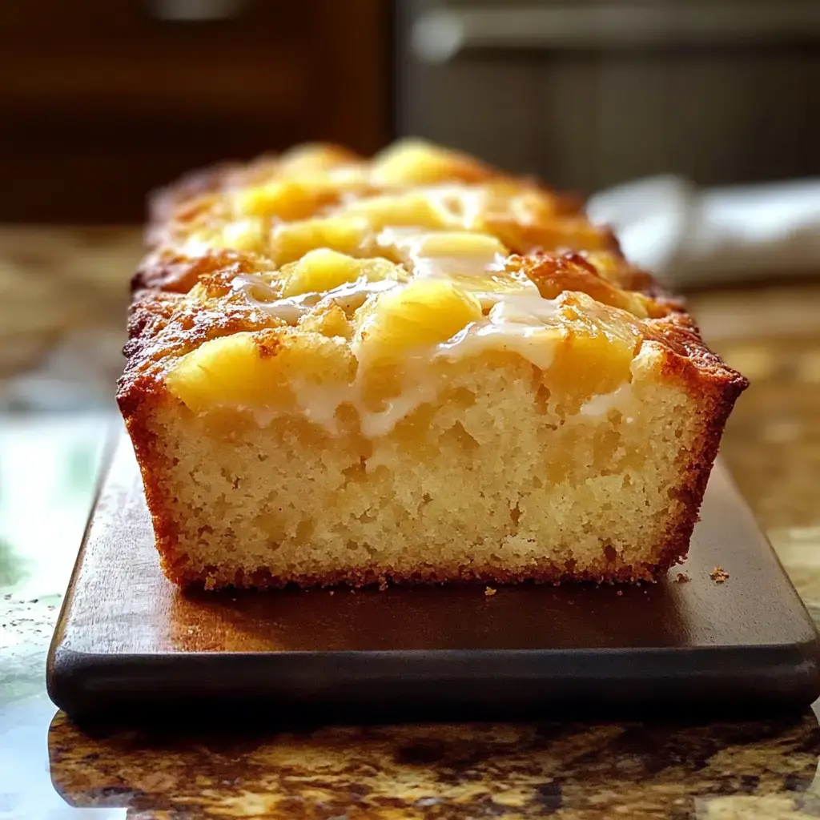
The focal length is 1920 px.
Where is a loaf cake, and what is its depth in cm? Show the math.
Location: (408, 382)
Edge pixels: (133, 333), (718, 436)
Size in the image = √((718 − 133)² + (436 − 333)²) = 594 px
Real size ≈ 11.4 cm
Distance = focal length × real size ÷ size in the image = 1920 × 11.4 ÷ 594 = 36.8 cm
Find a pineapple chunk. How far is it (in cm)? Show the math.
Location: (259, 370)
Edge pixels: (165, 383), (350, 355)
Size in the image = √((350 − 165)² + (383 − 355)²) = 187 px
Real size ≈ 3.5 cm
Distance = focal length × real size ÷ size in the image = 1920 × 3.5 ÷ 187 = 35.9 cm
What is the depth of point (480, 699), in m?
0.338
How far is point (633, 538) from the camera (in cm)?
37.0
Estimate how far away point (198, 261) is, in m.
0.412
